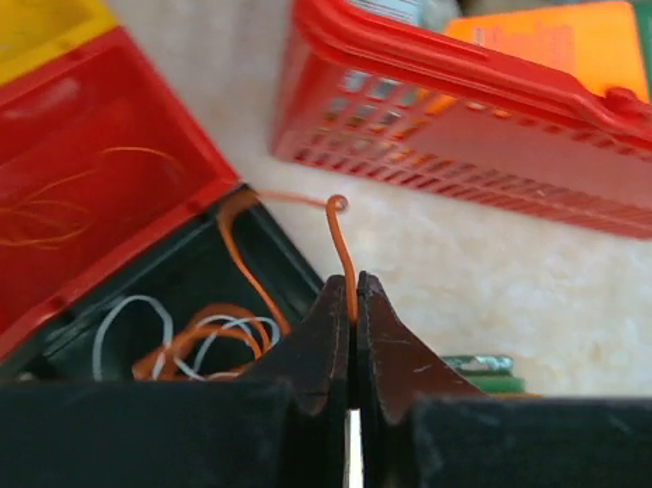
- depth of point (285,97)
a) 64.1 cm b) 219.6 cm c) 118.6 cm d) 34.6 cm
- d)
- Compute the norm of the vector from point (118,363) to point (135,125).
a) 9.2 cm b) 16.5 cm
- b)
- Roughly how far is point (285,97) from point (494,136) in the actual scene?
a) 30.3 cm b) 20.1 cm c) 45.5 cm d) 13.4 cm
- d)
